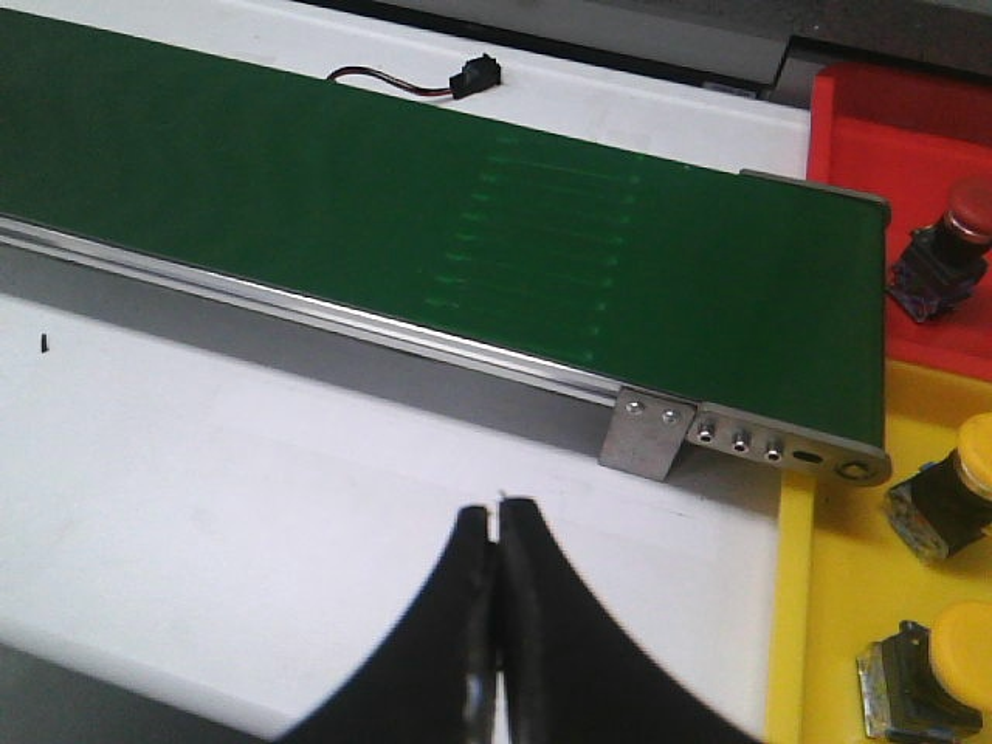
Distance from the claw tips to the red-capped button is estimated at 37.9 centimeters.
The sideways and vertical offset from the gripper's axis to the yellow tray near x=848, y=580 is 15.9 centimeters right and 15.0 centimeters down.
